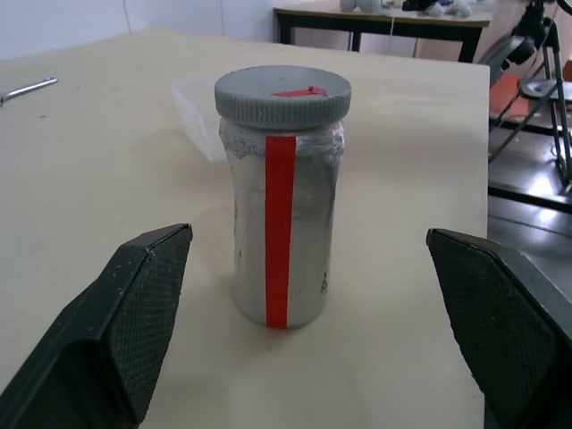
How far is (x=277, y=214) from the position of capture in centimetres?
13.8

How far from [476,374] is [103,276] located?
8.1 centimetres

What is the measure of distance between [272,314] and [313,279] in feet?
0.086

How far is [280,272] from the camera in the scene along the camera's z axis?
0.501ft

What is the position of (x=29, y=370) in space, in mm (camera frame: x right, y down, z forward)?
(-40, 24, 54)

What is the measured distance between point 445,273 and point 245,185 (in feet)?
0.257

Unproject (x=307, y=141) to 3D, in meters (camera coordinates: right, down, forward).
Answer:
(0.008, -0.027, 0.125)

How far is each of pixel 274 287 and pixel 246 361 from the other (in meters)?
0.036

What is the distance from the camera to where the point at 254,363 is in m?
0.156

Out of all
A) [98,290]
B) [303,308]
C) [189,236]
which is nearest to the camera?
[98,290]

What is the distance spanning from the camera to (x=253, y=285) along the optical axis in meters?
0.161

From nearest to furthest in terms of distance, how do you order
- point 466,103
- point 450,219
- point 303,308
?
point 303,308 < point 450,219 < point 466,103

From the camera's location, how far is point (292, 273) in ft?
0.503

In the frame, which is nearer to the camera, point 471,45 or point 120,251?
point 120,251

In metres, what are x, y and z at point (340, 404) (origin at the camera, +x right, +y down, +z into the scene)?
(0.023, 0.076, 0.140)

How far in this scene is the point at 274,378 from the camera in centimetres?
15.0

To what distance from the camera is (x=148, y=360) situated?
71 millimetres

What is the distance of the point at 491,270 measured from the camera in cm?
7.2

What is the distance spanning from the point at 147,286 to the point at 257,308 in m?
0.102

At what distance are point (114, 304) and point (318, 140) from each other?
8.9cm

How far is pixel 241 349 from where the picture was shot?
162 mm

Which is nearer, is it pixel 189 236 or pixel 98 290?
pixel 98 290

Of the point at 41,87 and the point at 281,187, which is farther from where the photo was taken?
the point at 41,87
